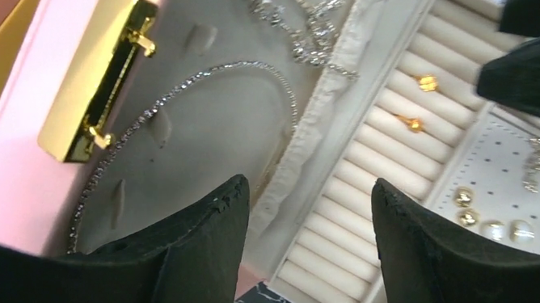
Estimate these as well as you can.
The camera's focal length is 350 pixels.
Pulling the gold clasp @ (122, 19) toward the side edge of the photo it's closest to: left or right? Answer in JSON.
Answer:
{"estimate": "left"}
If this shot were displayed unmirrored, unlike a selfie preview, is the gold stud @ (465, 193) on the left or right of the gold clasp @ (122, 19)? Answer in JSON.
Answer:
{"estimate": "right"}
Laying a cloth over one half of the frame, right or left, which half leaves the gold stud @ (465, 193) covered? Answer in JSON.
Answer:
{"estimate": "right"}
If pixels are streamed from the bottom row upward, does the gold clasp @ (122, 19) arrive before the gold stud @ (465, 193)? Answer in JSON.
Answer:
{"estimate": "no"}
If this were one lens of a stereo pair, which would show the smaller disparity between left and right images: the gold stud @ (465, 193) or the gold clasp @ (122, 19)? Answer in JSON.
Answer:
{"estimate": "the gold stud"}
